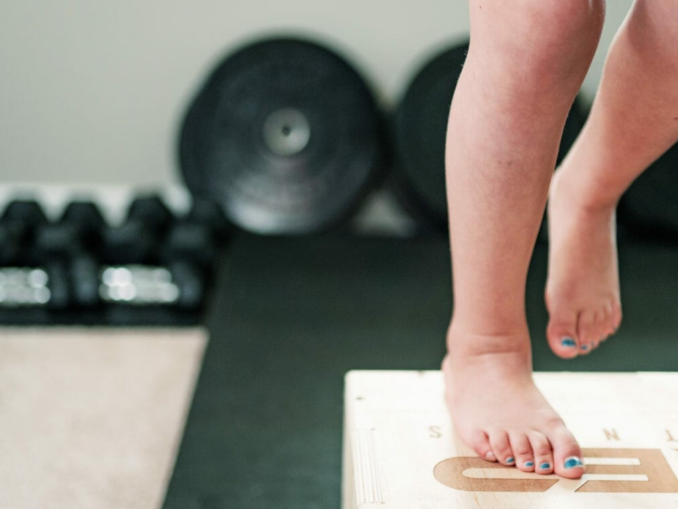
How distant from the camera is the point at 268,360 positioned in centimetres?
170

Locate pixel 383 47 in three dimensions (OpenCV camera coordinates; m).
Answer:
(0.12, -0.54, 2.45)

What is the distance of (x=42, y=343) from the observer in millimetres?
1855

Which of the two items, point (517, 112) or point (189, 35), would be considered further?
point (189, 35)

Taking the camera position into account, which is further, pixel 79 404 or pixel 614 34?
pixel 79 404

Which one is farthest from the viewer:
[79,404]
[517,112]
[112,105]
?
[112,105]

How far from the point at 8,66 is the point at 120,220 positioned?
48 cm

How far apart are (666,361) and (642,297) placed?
31 centimetres

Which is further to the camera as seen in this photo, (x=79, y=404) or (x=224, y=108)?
(x=224, y=108)

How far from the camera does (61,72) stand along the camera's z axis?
2452 mm

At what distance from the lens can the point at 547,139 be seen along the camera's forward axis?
0.89 m

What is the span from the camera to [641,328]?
1.81 metres

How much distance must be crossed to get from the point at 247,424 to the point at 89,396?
338mm

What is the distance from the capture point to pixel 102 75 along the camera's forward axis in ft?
8.06

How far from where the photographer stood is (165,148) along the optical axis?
252cm

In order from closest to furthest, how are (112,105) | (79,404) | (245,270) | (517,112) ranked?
(517,112) < (79,404) < (245,270) < (112,105)

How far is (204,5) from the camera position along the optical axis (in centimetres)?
241

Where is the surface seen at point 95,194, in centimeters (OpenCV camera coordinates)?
(-64, -16, 252)

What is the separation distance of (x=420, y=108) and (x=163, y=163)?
0.72 meters

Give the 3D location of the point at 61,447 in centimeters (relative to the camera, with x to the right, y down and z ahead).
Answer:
(-43, 30, 149)

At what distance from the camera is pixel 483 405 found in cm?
100

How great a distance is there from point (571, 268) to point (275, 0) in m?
1.53

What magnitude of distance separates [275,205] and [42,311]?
24.2 inches
